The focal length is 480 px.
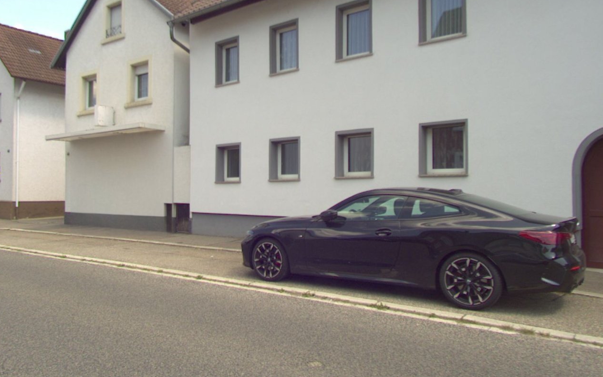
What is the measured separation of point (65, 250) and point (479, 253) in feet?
30.7

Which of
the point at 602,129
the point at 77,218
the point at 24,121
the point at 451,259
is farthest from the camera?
the point at 24,121

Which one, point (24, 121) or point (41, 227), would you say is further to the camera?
point (24, 121)

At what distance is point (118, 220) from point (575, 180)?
493 inches

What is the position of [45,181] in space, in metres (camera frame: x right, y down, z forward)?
(-11.99, -0.33, 20.98)

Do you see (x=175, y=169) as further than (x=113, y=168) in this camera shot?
No

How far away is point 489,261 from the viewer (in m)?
5.68

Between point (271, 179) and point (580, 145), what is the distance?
632cm

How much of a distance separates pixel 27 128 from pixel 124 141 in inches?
332

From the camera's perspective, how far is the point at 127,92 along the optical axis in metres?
15.1

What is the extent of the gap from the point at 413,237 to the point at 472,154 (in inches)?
151

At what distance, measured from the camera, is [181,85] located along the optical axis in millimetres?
14258

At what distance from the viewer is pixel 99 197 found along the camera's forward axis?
1603 cm

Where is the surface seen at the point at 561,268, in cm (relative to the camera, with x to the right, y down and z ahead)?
(271, 82, 544)

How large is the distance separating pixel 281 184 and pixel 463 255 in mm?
6357

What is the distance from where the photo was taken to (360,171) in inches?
451

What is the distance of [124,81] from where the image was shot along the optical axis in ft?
50.1

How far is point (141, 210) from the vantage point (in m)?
14.9

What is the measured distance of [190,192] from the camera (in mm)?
13421

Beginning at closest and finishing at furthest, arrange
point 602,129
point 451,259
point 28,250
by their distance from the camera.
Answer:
point 451,259 < point 602,129 < point 28,250

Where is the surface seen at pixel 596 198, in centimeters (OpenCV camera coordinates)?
(477, 15, 847)

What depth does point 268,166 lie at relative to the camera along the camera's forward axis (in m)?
11.9

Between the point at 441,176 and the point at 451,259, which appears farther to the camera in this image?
the point at 441,176
